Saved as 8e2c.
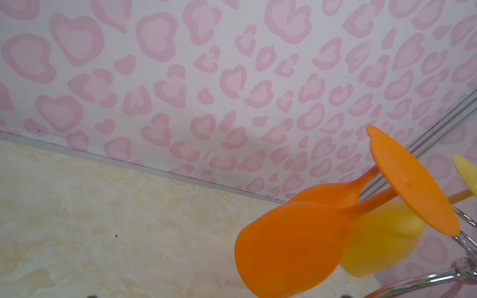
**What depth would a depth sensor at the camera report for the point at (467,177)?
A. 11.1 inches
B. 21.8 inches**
A

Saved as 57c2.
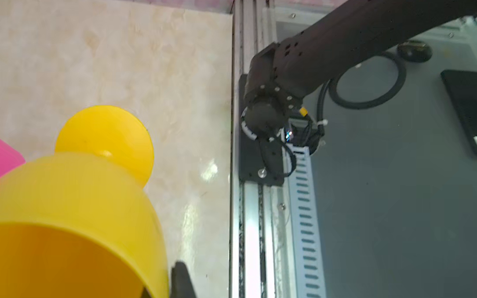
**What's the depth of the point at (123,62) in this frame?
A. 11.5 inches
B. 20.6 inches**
B

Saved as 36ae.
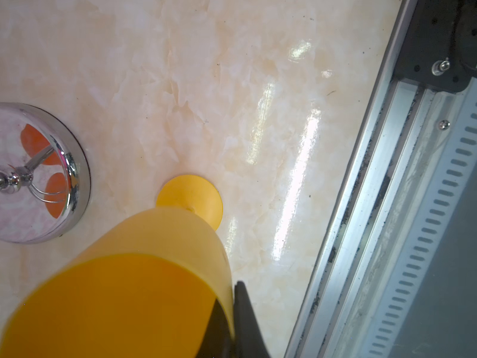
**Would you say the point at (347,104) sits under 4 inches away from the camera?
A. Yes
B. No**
B

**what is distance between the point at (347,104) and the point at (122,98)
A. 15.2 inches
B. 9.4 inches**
B

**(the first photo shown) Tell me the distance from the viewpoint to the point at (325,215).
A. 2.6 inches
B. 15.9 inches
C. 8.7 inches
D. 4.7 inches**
C

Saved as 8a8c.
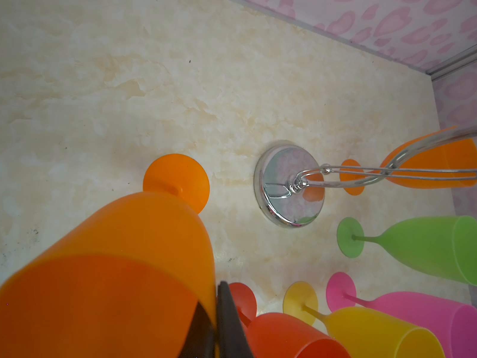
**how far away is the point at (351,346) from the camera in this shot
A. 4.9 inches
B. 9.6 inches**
B

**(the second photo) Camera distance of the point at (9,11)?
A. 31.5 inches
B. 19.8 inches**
B

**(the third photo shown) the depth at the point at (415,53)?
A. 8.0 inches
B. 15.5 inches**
A

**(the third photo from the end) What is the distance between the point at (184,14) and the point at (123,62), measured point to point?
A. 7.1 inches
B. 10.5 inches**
A

